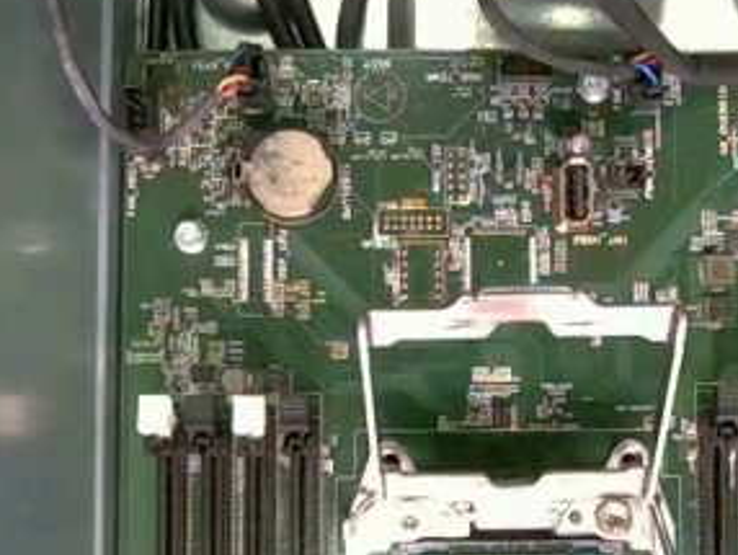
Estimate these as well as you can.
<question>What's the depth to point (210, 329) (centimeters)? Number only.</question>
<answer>24.3</answer>
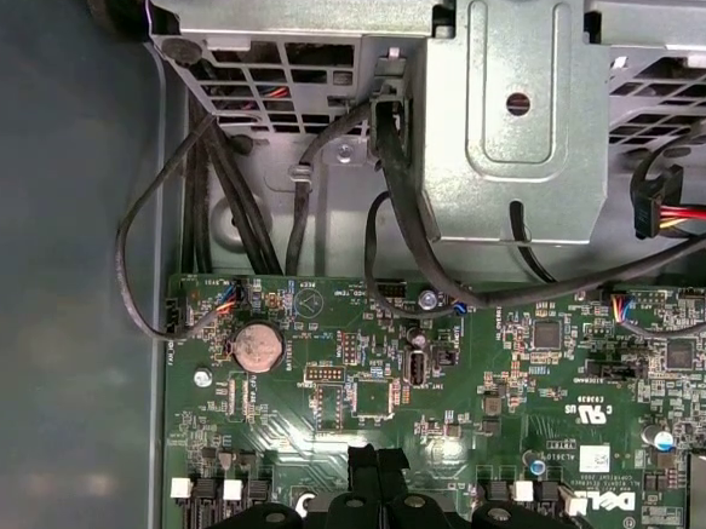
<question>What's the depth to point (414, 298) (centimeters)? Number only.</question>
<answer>20.5</answer>
